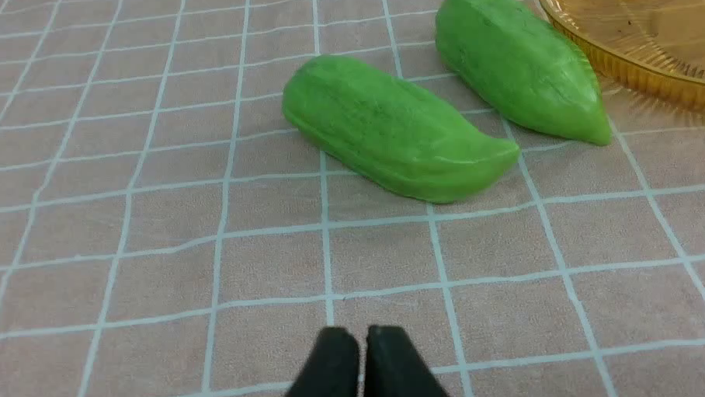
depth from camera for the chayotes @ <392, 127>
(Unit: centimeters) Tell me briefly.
It's roughly 30.2 centimetres from the lens.
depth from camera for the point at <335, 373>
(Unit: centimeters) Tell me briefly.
It's roughly 9.6 centimetres from the lens.
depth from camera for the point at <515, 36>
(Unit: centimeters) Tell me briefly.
It's roughly 35.6 centimetres from the lens.
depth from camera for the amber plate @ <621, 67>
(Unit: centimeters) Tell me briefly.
It's roughly 35.5 centimetres from the lens.
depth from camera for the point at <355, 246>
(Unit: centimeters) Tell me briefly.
It's roughly 30.7 centimetres from the lens.
